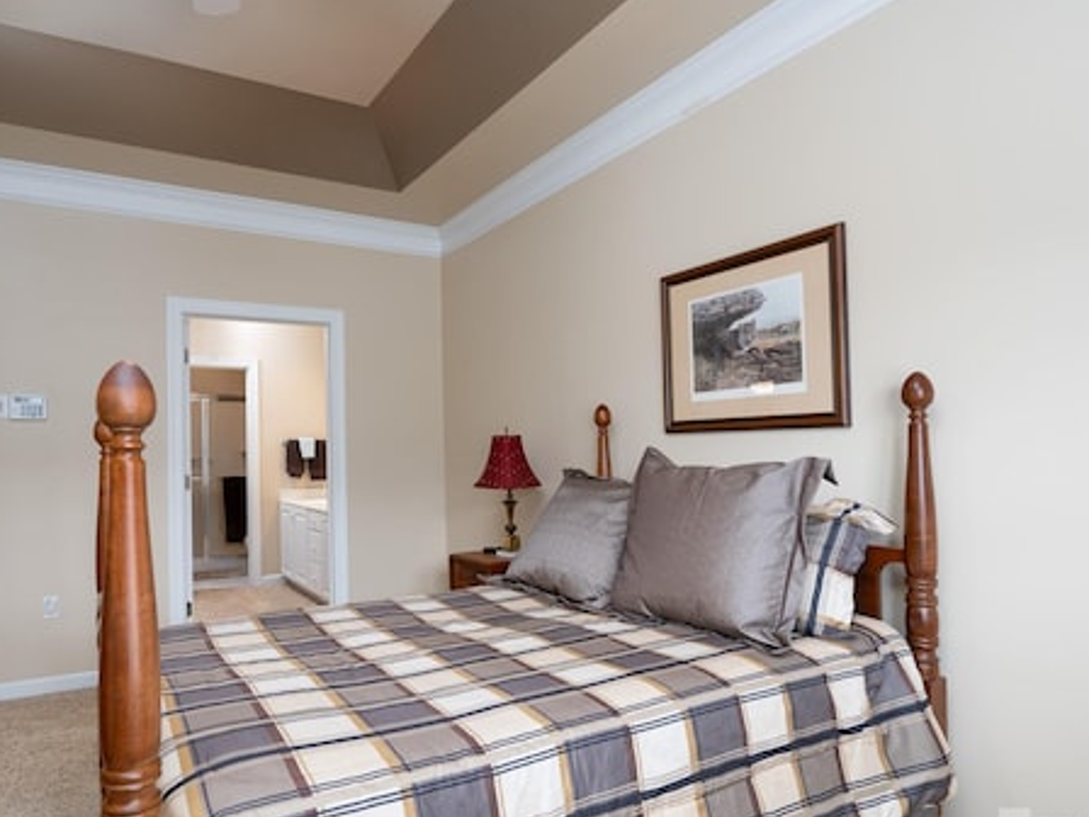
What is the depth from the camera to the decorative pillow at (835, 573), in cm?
192.0
